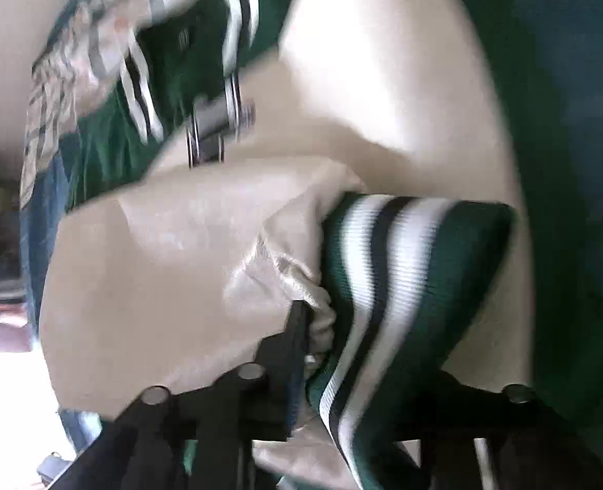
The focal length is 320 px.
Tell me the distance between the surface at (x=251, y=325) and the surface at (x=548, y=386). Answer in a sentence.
The distance from the surface at (x=251, y=325) to the surface at (x=548, y=386) is 4.9 inches.
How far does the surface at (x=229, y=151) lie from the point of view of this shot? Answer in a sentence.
Along the camera's viewing axis, the surface at (x=229, y=151) is 6.9 inches out.
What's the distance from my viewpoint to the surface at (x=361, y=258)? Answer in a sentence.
The distance between the lens and the surface at (x=361, y=258) is 3.7 inches.
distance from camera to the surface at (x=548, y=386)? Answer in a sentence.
The range from the camera to the surface at (x=548, y=386) is 3.3 inches.
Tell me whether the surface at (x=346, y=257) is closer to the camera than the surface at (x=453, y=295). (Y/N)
N
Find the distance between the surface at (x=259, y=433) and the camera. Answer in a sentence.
The camera's distance to the surface at (x=259, y=433) comes out to 2.5 inches.
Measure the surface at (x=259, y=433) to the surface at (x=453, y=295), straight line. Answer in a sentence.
The actual distance between the surface at (x=259, y=433) and the surface at (x=453, y=295) is close to 2.1 inches.
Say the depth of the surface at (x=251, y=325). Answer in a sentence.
Measured from the camera, the surface at (x=251, y=325) is 5.4 inches away.
